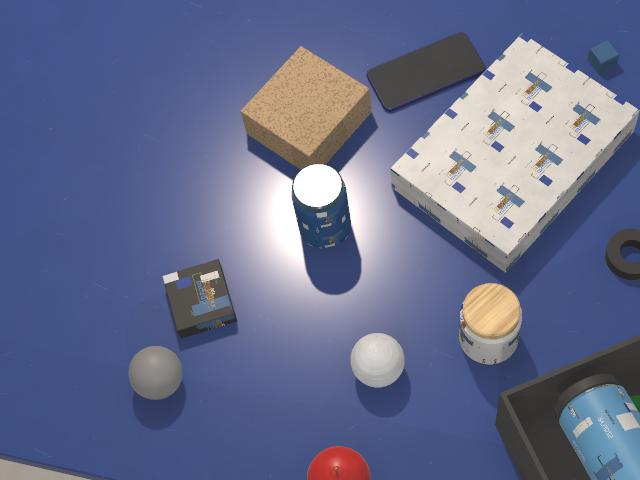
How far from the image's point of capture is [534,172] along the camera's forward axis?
1.549 m

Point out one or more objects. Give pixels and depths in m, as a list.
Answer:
- box [199, 298]: 1.543 m
- block [603, 57]: 1.647 m

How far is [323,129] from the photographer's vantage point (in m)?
1.598

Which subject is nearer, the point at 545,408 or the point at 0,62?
the point at 545,408

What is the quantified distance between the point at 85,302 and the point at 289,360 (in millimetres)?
286

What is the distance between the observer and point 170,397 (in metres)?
1.519

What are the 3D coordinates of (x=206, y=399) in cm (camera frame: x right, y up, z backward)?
(-14.3, -20.0, -151.3)

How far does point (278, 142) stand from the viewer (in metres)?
1.619

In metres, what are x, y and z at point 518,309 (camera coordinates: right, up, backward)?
(0.235, -0.082, -1.426)

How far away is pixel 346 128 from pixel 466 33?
0.788 feet

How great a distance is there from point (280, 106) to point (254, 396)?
39.3cm

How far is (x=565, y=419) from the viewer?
1363 millimetres

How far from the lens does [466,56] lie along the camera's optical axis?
1691 mm

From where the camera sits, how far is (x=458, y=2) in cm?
174.2

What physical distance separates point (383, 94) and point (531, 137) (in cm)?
22.5

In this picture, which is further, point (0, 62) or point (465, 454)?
point (0, 62)

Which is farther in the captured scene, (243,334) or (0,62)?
(0,62)

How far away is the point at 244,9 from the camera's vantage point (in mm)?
1770
